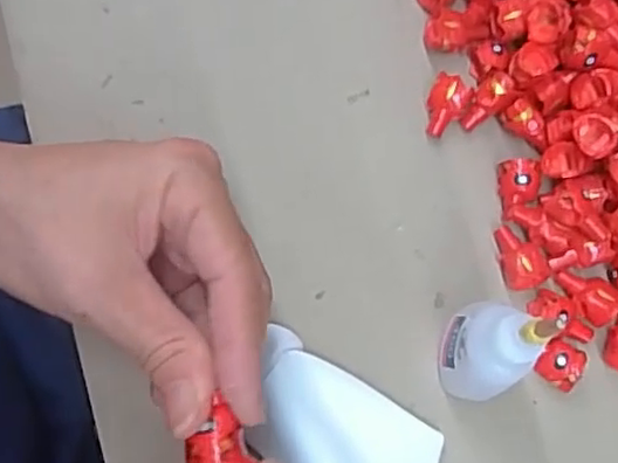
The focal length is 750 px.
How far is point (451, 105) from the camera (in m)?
0.30
